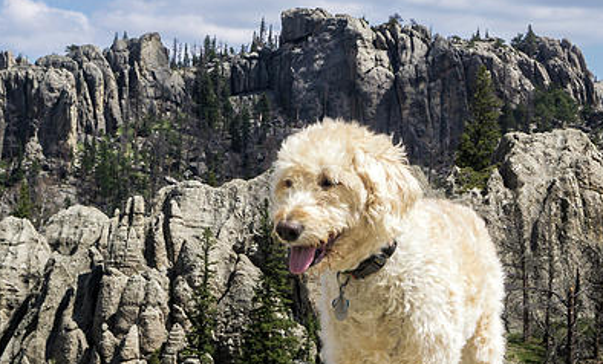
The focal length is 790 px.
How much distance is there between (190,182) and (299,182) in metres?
62.6

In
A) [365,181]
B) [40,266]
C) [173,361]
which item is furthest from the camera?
[40,266]

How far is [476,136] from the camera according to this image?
8046 centimetres

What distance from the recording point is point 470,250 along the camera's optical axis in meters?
5.13

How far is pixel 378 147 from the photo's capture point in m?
4.30

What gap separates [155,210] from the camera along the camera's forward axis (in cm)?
6343

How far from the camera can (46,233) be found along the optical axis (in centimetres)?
6196

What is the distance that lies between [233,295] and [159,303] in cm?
513

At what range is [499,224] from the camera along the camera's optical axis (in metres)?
57.5

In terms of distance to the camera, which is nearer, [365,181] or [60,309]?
[365,181]

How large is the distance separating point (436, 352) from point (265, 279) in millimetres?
45252

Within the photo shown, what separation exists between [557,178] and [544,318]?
14.2 m

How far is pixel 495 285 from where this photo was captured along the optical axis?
5435 millimetres

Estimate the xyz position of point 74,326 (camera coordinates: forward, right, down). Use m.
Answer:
(45.55, -13.59, 8.66)

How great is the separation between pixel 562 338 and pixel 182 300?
2207cm

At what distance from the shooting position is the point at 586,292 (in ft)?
135

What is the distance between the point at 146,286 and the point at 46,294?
324 inches

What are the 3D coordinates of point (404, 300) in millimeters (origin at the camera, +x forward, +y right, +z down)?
(4472, 567, 668)

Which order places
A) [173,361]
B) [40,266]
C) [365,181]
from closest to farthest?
1. [365,181]
2. [173,361]
3. [40,266]

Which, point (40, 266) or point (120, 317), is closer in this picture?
point (120, 317)

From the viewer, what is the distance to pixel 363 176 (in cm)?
418

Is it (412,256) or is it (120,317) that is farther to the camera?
(120,317)

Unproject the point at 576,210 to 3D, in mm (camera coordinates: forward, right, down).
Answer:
(61511, 20212, 2230)
